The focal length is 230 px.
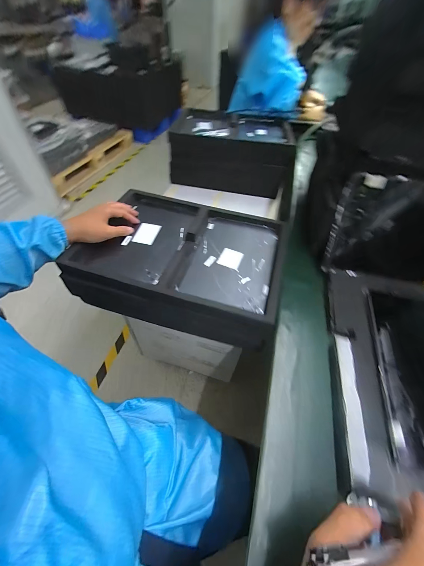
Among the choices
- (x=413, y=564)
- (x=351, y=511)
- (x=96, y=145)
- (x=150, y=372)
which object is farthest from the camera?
(x=96, y=145)

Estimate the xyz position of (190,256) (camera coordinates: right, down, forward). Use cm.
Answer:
(-4.7, -5.9, 50.1)

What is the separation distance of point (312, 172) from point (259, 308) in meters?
0.590

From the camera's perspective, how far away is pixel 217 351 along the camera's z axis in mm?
785

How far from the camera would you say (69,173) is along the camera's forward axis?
5.885ft

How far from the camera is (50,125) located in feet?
5.172

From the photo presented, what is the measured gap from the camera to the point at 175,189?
941 mm

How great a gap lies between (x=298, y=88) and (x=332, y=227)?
2.517ft

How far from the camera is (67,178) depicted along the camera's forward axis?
1.791m

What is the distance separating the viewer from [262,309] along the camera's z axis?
417mm

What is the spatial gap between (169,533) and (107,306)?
41.3 cm

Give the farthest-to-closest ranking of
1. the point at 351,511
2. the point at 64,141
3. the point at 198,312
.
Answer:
the point at 64,141
the point at 198,312
the point at 351,511

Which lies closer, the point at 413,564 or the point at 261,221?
the point at 413,564

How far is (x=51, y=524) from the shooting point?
21.4cm

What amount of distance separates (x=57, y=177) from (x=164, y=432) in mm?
2020

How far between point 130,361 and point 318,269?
960 mm

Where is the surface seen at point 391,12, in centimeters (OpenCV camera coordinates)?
(35.3, -53.2, 44.8)

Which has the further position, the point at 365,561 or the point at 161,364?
the point at 161,364

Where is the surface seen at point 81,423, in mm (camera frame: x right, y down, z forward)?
(-169, 181, 293)

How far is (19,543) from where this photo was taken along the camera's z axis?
19.5 centimetres

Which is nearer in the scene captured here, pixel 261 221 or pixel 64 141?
pixel 261 221

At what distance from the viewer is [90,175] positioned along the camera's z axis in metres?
1.891

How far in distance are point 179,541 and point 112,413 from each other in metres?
0.229
